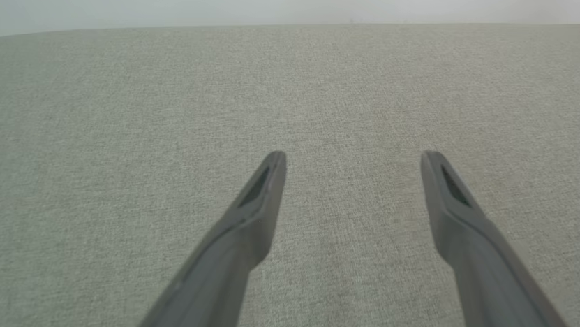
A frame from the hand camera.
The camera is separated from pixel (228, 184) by 9.2 inches.
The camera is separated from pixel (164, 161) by 9.8 inches.
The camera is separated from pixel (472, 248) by 2.7 inches.
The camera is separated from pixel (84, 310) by 7.6 inches.
